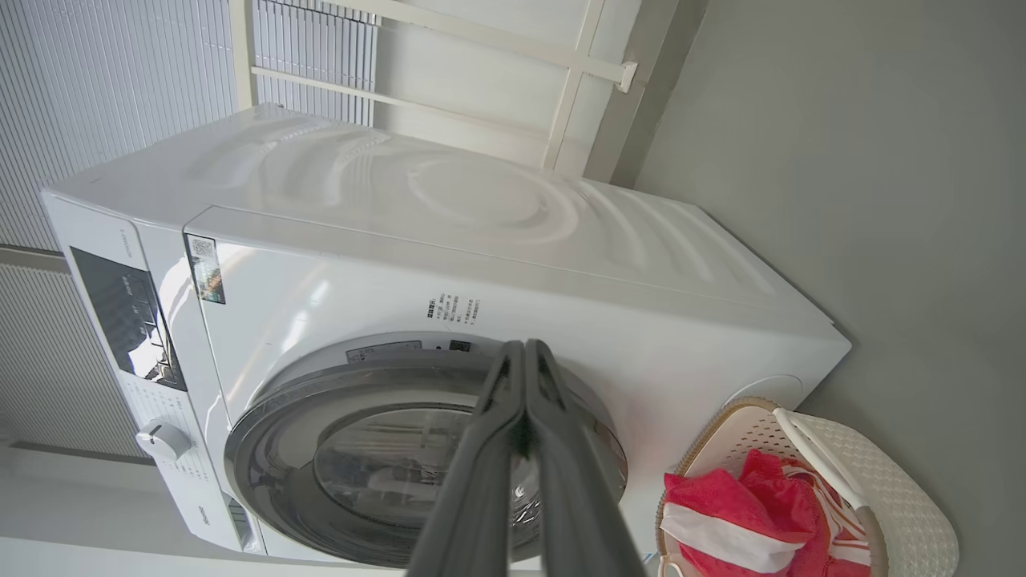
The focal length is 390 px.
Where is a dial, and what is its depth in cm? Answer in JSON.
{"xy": [164, 439], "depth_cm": 44.0}
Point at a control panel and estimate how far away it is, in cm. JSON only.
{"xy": [129, 320], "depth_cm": 36.7}
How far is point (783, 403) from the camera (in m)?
0.459
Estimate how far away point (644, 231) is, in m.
0.555
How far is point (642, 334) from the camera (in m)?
0.390
